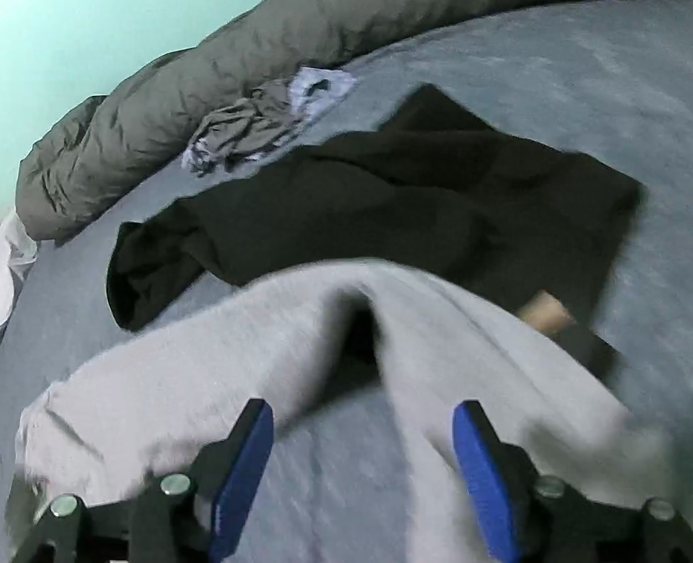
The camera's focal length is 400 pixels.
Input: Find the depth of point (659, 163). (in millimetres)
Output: 273 millimetres
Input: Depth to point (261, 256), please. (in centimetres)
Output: 36.4 centimetres
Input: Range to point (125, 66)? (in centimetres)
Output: 90.0 centimetres
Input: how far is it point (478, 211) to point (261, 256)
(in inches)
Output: 7.7 inches
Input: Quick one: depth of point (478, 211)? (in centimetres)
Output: 29.2 centimetres
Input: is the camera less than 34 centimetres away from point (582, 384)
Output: yes
